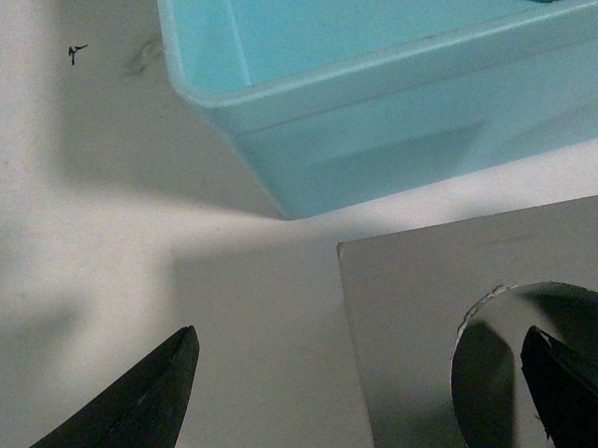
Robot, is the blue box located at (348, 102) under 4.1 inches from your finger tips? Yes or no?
yes
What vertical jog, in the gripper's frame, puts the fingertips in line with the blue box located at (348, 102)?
up by 1.9 inches
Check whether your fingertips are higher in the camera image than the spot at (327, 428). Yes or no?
yes
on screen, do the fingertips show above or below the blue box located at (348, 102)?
below
